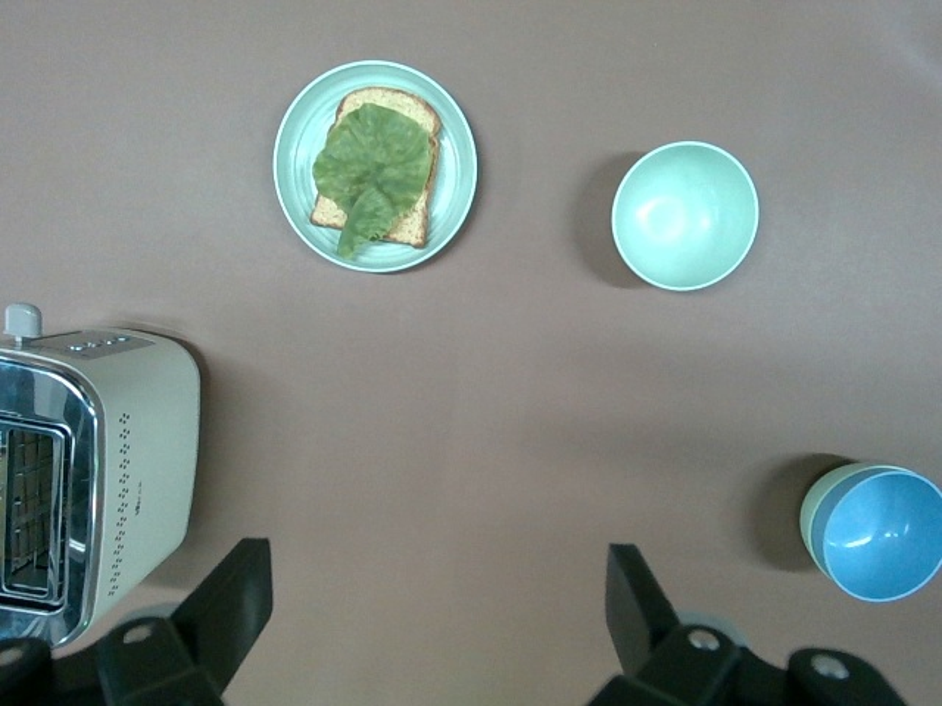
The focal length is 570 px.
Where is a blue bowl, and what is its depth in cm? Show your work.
Location: (885, 537)
Edge pixels: (870, 464), (870, 602)
Span in the image = 602 - 464 = 138 px
Real span ~ 14.0 cm
Depth = focal length * real span / span in the image = 570 * 14.0 / 138 = 57.8 cm
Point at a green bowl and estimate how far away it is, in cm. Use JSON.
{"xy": [813, 515], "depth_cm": 57.3}
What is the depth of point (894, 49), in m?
0.55
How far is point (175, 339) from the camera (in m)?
0.61
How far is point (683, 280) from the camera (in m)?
0.55
